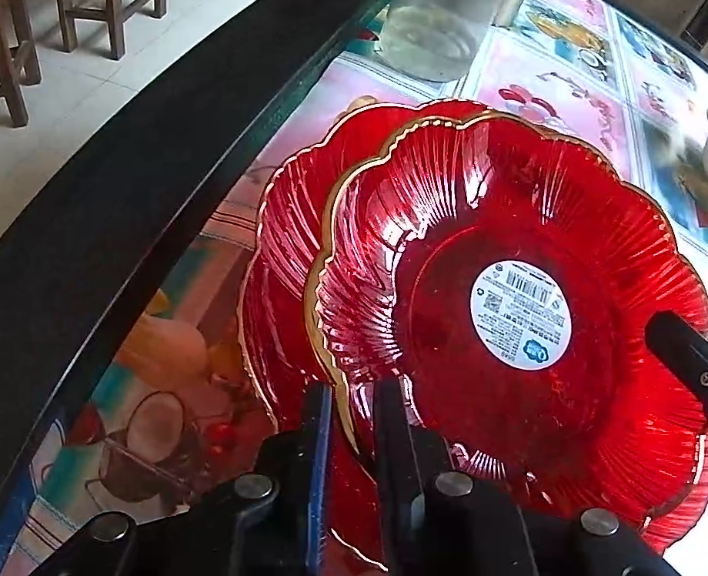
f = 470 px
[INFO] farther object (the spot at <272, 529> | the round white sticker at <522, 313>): the round white sticker at <522, 313>
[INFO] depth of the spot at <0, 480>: 4.7 inches
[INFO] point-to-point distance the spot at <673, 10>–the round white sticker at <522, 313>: 94.3 inches
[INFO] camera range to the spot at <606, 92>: 13.6 inches
